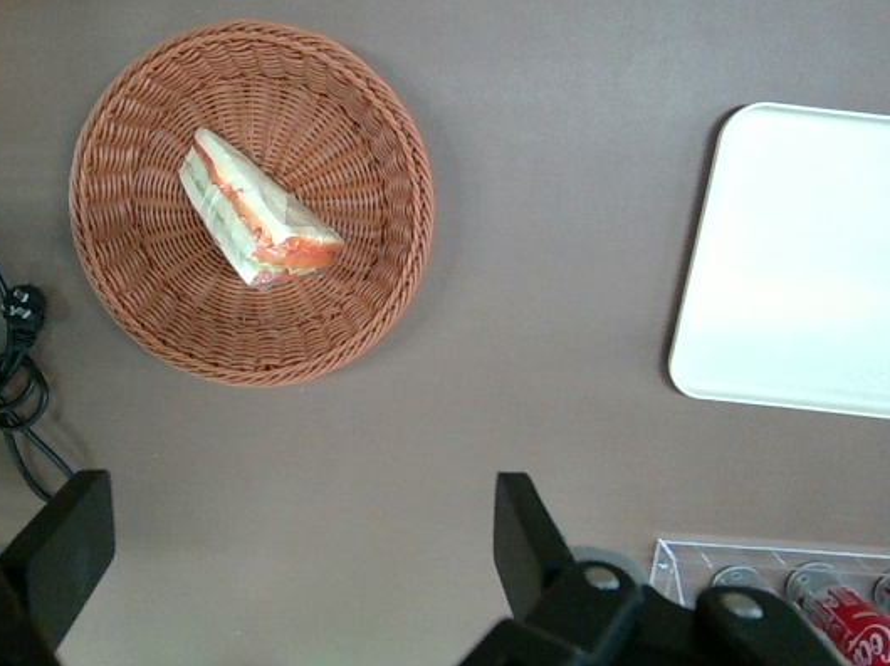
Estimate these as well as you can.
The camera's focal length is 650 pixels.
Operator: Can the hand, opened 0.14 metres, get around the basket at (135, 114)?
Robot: No.
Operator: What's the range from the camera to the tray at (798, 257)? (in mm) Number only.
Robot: 572
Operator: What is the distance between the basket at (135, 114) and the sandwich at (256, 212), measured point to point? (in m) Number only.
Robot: 0.149
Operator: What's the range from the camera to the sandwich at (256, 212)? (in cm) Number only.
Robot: 46.4
